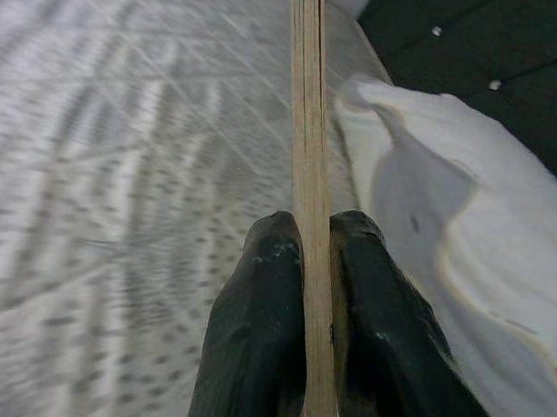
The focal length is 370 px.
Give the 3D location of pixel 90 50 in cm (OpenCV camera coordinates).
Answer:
(-21.8, -18.3, 42.9)

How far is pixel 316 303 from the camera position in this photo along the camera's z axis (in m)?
0.074

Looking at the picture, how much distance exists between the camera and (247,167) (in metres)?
0.439

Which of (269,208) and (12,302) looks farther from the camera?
(269,208)

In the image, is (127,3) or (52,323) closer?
(52,323)

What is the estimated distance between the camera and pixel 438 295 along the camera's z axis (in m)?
0.352

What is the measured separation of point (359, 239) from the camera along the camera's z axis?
7.3 centimetres

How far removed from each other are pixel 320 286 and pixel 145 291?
0.769 feet

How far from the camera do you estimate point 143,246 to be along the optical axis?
0.990 ft

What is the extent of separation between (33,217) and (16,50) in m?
0.208

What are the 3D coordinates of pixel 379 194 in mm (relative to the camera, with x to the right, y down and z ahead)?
(129, -18, 470)

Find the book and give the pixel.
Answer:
(310, 126)

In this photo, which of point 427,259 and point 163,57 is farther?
point 163,57

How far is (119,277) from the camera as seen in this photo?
27.6cm

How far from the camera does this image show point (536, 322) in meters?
0.294

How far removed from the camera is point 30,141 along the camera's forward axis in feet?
1.018

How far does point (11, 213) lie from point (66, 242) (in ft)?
0.136

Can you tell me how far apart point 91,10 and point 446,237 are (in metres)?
0.516
